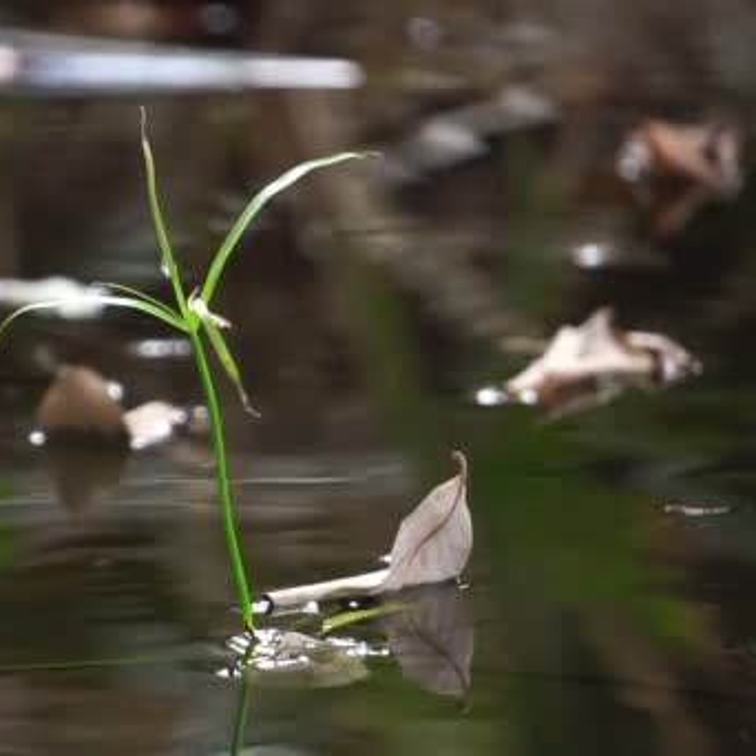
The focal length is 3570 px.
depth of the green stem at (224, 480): 74.4 centimetres.
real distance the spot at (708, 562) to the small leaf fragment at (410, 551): 7.0 centimetres.
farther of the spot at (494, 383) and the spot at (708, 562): The spot at (494, 383).
